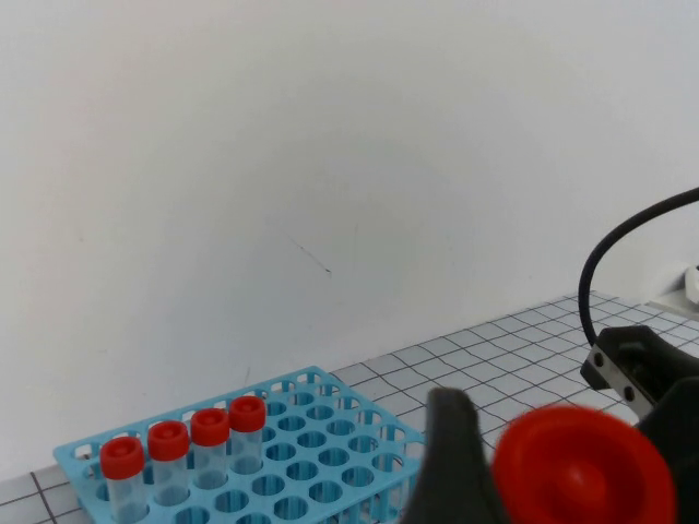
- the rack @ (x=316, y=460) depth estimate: 572 millimeters
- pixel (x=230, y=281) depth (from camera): 708 millimeters
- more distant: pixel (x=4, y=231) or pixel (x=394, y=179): pixel (x=394, y=179)
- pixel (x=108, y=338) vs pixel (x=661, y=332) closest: pixel (x=108, y=338)
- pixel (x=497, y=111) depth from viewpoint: 884 millimeters
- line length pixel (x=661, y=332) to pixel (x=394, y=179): 525 millimeters
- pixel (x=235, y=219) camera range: 689 millimeters
